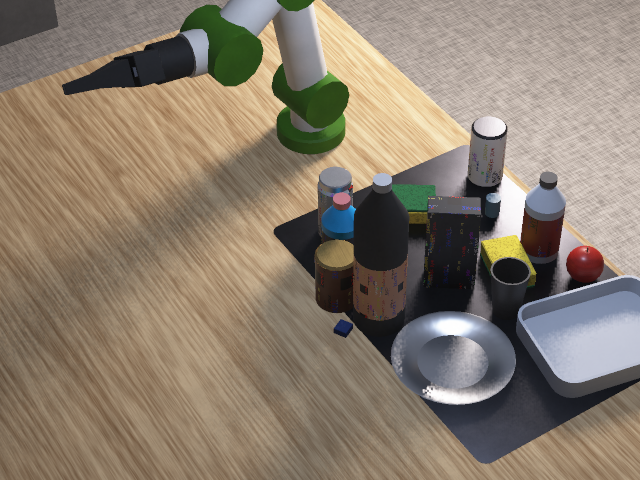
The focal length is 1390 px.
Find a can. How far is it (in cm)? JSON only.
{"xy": [334, 276], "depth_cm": 230.5}
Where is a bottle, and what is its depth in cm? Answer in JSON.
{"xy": [380, 260], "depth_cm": 220.8}
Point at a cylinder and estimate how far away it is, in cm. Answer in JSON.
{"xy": [492, 205], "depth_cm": 251.9}
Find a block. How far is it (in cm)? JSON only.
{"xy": [343, 328], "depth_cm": 233.0}
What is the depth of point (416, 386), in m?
2.234
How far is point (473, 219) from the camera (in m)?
2.295
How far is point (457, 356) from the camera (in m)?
2.292
